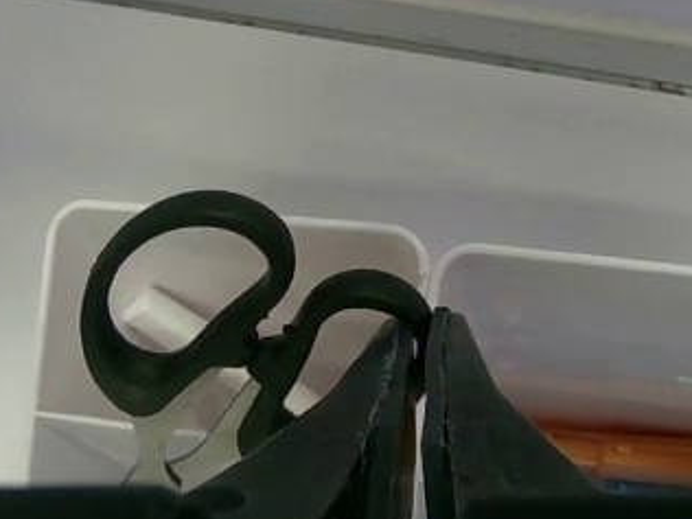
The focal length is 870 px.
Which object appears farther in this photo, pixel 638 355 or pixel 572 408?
pixel 572 408

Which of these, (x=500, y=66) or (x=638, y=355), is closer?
(x=638, y=355)

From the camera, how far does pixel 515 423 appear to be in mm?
96

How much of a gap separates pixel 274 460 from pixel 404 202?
0.903ft

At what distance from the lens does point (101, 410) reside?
0.24 metres

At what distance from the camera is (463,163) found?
361mm

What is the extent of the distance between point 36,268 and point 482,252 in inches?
9.87

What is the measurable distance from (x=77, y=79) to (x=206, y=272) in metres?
0.22

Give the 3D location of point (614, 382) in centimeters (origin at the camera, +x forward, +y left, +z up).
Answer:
(24.1, -7.7, -3.5)

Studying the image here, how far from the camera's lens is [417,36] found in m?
0.41

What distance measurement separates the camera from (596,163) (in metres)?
0.35

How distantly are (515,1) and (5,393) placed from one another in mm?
278

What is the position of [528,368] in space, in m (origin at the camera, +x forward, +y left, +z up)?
(0.247, -0.053, -0.032)

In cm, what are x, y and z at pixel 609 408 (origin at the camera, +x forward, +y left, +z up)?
(26.2, -8.2, -4.6)

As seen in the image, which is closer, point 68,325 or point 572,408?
point 68,325

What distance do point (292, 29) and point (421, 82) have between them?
0.256 ft

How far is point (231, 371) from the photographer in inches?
6.38

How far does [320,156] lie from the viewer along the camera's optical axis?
37.8 centimetres

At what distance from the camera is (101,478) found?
24.7cm

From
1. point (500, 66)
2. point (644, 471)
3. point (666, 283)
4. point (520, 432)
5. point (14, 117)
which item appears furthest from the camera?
point (14, 117)

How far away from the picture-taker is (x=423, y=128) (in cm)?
37.3

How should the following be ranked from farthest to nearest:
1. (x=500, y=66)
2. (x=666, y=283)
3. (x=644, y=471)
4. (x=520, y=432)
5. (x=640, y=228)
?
(x=500, y=66), (x=640, y=228), (x=644, y=471), (x=666, y=283), (x=520, y=432)

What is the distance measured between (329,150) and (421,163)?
42mm
